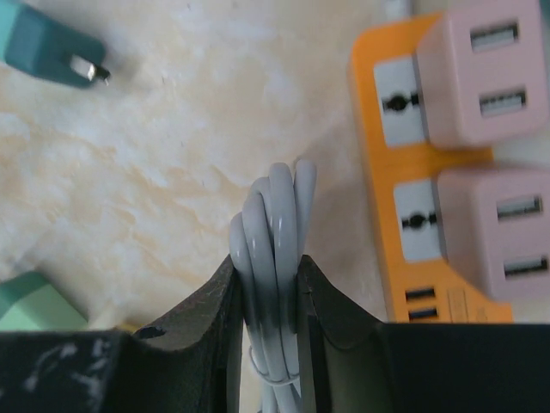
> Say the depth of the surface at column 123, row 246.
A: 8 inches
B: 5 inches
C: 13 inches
A
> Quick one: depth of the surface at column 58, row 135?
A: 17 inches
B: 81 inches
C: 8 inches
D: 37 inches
C
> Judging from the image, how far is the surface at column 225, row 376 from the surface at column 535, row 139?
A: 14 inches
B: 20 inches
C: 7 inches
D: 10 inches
C
